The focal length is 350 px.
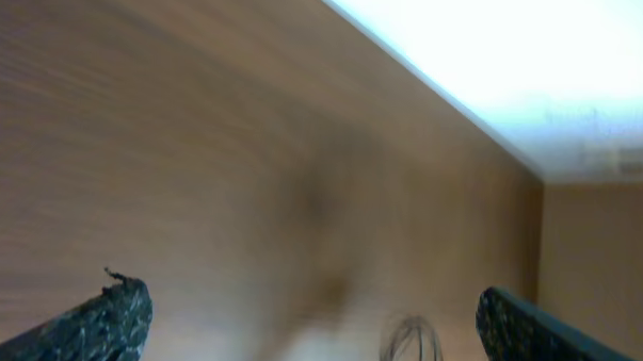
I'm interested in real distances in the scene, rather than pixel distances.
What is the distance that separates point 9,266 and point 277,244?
234 mm

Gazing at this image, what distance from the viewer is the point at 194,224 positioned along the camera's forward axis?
1.117 feet

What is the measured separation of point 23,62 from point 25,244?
0.453ft

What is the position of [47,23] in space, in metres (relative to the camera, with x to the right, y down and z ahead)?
(-0.216, -0.124, 0.270)

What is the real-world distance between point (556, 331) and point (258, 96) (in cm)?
36.8

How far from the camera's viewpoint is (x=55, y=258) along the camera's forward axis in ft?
0.881

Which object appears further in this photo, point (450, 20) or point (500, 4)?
point (450, 20)

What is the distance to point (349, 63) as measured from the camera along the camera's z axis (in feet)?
1.619

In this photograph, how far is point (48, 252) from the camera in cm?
26.6

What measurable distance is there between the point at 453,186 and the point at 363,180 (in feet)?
0.841

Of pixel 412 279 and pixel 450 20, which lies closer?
pixel 450 20

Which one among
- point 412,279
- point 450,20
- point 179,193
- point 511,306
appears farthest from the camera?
point 412,279

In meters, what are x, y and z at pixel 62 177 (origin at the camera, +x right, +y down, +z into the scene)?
(-0.206, -0.003, 0.273)

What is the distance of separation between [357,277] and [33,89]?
407 mm

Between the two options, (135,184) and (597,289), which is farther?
(597,289)

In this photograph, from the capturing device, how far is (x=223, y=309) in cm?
35.6

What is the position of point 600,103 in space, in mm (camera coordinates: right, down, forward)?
(468, -129, 572)

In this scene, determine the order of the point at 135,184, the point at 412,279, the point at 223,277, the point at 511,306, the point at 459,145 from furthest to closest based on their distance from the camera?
1. the point at 459,145
2. the point at 412,279
3. the point at 223,277
4. the point at 135,184
5. the point at 511,306

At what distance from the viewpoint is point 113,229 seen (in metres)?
0.295

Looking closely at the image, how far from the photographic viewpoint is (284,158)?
1.357ft

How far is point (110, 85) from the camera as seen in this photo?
0.976 feet

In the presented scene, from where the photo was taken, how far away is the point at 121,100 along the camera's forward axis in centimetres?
30.2

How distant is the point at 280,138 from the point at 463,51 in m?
0.311
